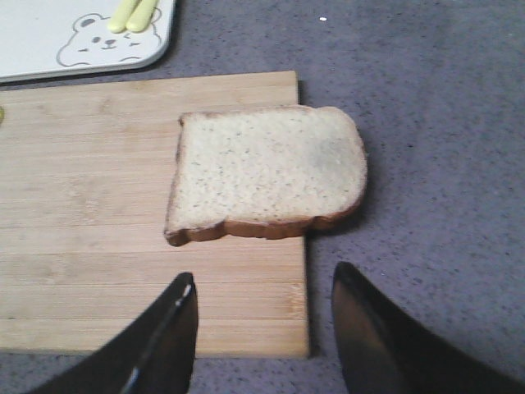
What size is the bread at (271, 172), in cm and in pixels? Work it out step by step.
True span ≈ 13.5 cm
Endpoints: (174, 179), (366, 166)
Span in the image = √((366 - 174)² + (179 - 166)²) = 192 px
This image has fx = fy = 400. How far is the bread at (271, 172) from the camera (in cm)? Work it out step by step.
Distance = focal length · true span / span in the image = 400 · 13.5 / 192 = 28.1 cm
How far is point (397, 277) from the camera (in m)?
0.262
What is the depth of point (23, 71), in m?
0.418
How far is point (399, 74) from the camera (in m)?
0.365
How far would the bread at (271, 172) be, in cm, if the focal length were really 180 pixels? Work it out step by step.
Distance = focal length · true span / span in the image = 180 · 13.5 / 192 = 12.7 cm
